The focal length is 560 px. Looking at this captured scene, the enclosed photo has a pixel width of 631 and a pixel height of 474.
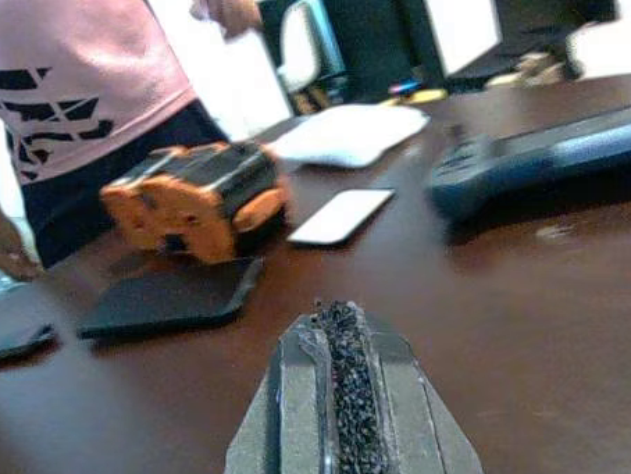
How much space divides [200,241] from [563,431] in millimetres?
352

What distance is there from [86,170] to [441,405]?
87.8 centimetres

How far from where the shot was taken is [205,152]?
1.793 feet

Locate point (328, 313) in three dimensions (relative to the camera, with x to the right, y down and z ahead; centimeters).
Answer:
(0.2, 1.4, 10.4)

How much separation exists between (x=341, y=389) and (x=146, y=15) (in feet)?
2.952

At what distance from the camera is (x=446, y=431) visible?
7.3 centimetres

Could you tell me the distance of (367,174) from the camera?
572 millimetres

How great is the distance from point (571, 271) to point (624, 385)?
0.284 ft

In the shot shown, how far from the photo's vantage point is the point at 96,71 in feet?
2.676

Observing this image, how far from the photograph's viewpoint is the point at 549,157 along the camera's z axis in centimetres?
37.6

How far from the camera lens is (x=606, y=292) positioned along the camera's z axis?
0.984 ft

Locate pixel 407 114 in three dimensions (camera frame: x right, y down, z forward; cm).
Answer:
(10.2, -13.6, 64.2)

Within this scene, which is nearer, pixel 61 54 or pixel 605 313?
pixel 605 313

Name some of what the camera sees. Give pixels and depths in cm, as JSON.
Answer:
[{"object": "pink shirt", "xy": [39, 43], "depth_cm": 77.9}]

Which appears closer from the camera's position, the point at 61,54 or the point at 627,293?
the point at 627,293

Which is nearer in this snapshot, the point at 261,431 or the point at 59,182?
the point at 261,431

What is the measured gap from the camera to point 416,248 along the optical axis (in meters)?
0.411

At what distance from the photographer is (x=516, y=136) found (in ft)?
1.330
